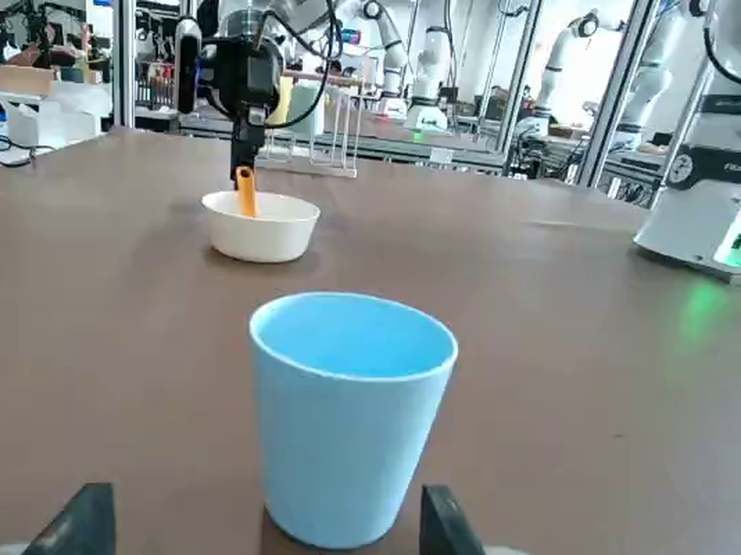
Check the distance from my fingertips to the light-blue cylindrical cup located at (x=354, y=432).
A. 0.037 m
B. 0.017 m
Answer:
A
